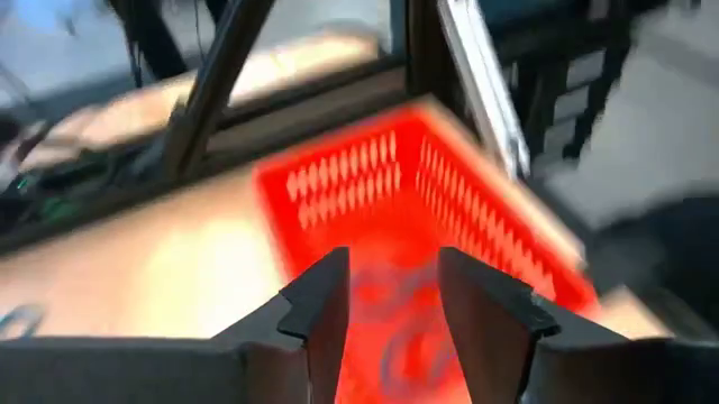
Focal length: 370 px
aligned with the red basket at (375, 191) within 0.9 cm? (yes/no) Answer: No
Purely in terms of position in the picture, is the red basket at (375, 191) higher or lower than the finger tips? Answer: In the picture, the red basket at (375, 191) appears higher than the finger tips.
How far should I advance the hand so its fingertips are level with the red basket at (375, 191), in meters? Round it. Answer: That'd be 0.14 m.
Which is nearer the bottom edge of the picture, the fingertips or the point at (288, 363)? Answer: The point at (288, 363) is closer to the bottom edge than the fingertips.
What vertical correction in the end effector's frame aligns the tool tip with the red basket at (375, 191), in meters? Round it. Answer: Go 0.02 m down.
